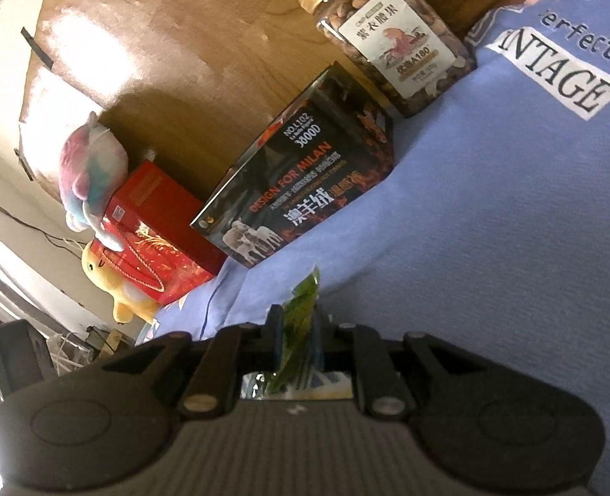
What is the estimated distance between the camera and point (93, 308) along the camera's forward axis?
0.712 metres

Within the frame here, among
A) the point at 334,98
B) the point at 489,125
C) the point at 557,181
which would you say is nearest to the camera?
the point at 557,181

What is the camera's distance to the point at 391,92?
0.848ft

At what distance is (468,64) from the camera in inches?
8.56

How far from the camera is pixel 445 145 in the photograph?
0.190 metres

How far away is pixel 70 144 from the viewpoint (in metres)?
0.370

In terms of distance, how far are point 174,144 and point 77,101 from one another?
0.717 feet

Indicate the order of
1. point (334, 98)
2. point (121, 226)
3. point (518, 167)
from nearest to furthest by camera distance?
1. point (518, 167)
2. point (334, 98)
3. point (121, 226)

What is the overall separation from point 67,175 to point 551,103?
0.548 metres

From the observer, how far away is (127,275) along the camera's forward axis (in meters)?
0.510

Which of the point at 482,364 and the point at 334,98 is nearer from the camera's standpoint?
the point at 482,364

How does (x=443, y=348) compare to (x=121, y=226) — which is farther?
(x=121, y=226)

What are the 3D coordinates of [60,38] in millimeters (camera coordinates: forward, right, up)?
(313, -401, 343)

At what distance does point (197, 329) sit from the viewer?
0.356m

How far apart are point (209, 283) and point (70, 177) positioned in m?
0.269

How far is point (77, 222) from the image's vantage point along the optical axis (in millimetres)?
446

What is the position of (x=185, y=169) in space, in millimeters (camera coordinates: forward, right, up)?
(494, -200, 131)

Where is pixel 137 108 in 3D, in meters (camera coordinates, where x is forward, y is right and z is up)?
(0.415, -0.263, 0.219)

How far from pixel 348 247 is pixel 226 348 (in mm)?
146

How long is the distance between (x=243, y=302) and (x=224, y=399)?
0.811 ft

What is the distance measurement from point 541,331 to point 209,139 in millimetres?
469

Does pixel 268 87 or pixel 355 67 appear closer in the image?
pixel 355 67

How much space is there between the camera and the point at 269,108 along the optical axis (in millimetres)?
397
